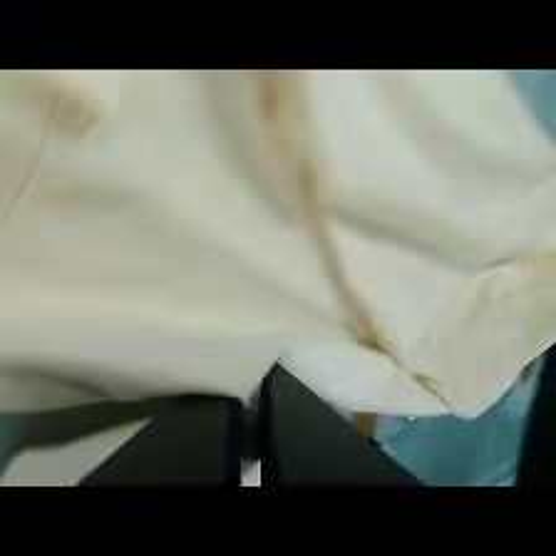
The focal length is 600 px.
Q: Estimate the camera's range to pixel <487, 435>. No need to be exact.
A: It's roughly 61 cm from the lens.
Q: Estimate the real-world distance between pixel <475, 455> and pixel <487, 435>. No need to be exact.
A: Looks like 3 cm.
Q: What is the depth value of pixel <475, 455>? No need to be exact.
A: Pixel <475, 455> sits about 60 cm away.
